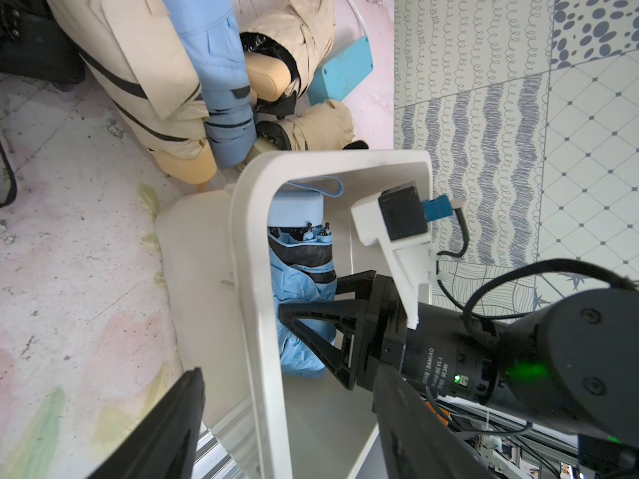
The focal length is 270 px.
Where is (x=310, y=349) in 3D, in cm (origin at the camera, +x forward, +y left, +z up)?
(23.5, 0.9, -8.9)

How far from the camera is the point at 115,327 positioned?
187 millimetres

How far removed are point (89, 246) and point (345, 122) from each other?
29.5 cm

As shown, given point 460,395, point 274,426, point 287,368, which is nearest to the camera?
point 274,426

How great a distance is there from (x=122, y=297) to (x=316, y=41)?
11.44 inches

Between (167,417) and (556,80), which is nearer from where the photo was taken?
(167,417)

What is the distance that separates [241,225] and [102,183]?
0.147 metres

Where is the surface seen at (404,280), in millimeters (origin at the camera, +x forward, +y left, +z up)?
(196, -58, -26)

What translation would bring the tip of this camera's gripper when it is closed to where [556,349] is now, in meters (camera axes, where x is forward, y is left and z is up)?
(0.036, -0.114, 0.003)

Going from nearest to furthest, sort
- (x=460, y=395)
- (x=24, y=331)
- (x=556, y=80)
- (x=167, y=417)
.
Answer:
(x=167, y=417) → (x=24, y=331) → (x=460, y=395) → (x=556, y=80)

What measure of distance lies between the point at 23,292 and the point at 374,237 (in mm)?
226

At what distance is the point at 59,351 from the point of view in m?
0.161

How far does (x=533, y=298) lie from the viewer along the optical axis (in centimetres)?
61.0

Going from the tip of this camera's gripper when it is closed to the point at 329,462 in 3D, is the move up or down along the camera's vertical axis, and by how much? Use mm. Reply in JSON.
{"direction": "down", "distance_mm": 105}

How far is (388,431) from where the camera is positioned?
0.304 feet

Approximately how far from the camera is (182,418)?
0.076 metres

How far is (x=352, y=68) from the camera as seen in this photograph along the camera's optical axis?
1.297 ft

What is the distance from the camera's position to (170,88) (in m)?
0.138

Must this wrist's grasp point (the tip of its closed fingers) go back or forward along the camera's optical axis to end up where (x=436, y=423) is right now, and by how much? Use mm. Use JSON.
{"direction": "back", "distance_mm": 22}

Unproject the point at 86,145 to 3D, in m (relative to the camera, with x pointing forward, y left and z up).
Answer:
(0.165, 0.159, 0.061)

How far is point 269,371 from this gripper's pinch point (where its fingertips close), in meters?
0.026

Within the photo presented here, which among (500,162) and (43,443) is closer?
(43,443)

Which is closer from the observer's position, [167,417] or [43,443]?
[167,417]

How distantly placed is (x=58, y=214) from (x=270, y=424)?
17.7 centimetres

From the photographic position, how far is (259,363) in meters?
0.114

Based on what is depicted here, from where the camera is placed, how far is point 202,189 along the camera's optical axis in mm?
239

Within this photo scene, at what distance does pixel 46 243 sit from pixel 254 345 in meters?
0.155
